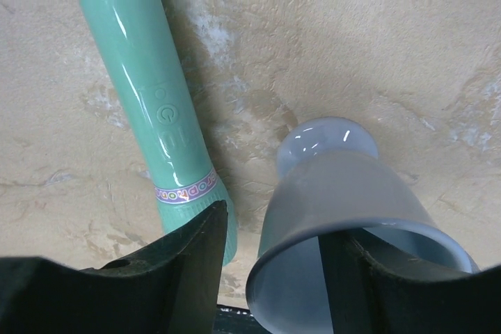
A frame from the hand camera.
distance from camera to the teal stick at column 158, row 118? Reply in plain English.
It's roughly 0.143 metres from the lens.
How far should the hand move laterally to line up with the mug at column 342, row 188? Reply in plain English.
0.030 metres right or so.
Would you say the teal stick at column 158, row 118 is left or right of the gripper? Reply in plain English.
I'd say left.
Estimate the camera's range to the mug at column 342, row 188. Reply in plain English.
It's roughly 0.126 metres from the lens.
